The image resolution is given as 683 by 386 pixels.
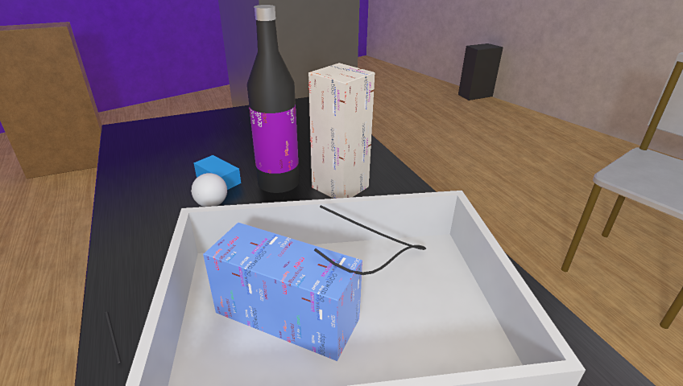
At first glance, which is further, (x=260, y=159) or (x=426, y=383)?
(x=260, y=159)

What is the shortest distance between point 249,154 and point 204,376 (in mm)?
508

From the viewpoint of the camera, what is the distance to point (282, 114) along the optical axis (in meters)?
0.681

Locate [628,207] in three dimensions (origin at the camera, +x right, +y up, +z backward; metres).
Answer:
(1.501, -0.074, -2.227)

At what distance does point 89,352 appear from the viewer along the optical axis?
47.6 cm

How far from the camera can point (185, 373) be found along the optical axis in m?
0.452

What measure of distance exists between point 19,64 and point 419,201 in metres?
2.361

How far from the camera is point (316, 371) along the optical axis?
1.494 feet

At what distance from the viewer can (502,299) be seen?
19.79 inches

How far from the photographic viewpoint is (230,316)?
510 millimetres

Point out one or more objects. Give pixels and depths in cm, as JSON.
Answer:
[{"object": "box", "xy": [285, 288], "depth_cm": 43.9}, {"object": "bottle", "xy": [272, 110], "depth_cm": 67.2}, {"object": "ball", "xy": [209, 190], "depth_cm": 68.0}]

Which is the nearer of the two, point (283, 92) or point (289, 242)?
point (289, 242)

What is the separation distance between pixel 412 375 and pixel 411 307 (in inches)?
3.76

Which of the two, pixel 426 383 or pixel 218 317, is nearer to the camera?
pixel 426 383

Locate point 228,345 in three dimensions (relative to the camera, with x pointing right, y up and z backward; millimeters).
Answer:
(-128, -173, -482)

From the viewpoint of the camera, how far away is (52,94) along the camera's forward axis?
223.2 centimetres

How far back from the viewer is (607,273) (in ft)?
5.927

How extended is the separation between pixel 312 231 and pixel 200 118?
558mm
